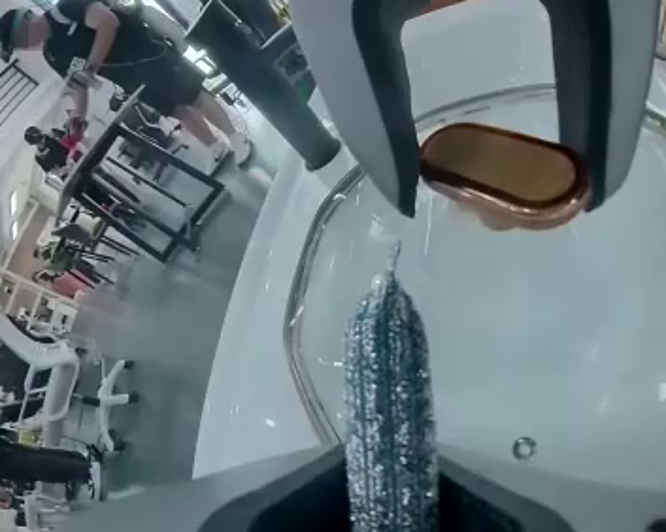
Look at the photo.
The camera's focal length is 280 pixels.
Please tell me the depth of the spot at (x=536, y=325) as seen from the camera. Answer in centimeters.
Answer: 12.1
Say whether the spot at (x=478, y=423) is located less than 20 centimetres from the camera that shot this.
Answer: yes
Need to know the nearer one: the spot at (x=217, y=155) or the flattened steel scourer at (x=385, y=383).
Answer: flattened steel scourer at (x=385, y=383)
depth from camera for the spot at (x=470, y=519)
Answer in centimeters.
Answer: 4.9
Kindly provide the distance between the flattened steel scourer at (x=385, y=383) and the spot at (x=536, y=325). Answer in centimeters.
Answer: 10.9
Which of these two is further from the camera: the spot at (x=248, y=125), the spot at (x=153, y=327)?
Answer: spot at (x=248, y=125)
